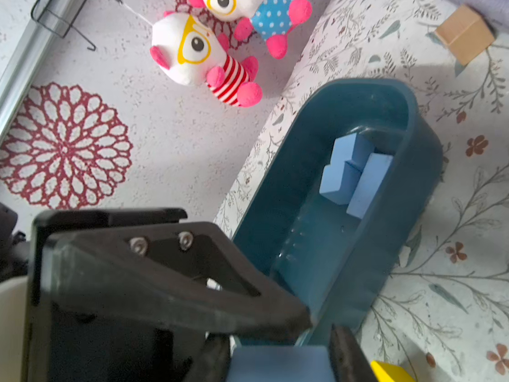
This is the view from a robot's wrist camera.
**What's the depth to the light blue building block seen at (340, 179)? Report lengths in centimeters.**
29.9 cm

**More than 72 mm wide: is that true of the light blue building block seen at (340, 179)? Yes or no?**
no

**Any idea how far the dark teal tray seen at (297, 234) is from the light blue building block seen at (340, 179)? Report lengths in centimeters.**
9.7 cm

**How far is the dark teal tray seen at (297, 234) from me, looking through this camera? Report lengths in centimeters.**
36.3 cm

